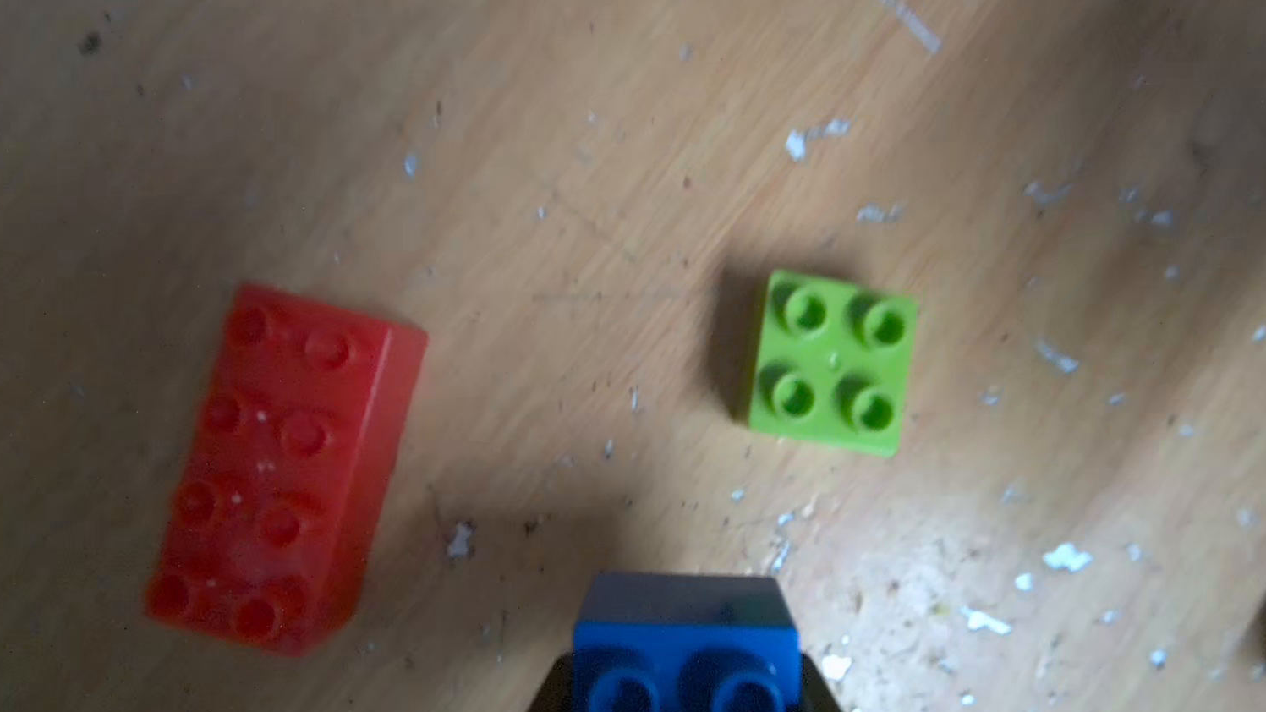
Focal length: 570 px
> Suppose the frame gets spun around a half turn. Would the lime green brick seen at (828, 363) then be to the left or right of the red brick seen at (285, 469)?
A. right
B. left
B
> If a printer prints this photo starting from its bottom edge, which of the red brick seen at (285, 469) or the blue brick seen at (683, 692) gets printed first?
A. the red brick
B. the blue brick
B
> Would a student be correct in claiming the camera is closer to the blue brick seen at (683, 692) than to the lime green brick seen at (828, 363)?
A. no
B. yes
B
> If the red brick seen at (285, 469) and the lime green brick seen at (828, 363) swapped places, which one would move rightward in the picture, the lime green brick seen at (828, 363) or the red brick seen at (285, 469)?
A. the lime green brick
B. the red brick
B
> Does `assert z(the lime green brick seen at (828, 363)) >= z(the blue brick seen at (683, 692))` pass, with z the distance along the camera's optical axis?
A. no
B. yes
B
